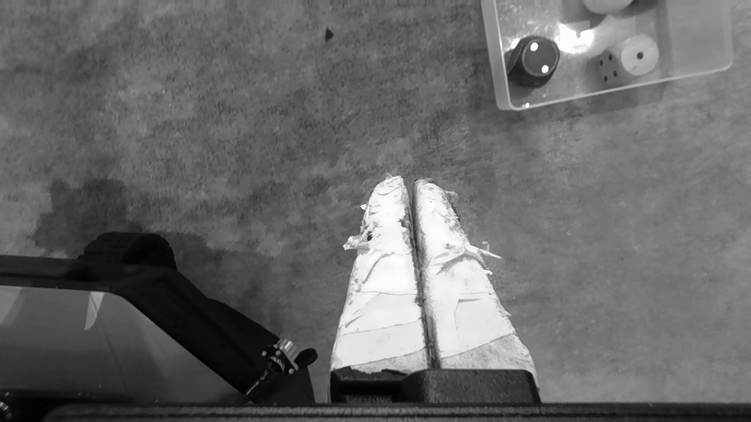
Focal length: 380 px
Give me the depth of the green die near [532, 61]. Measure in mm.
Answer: 466 mm
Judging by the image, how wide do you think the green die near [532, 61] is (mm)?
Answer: 58 mm
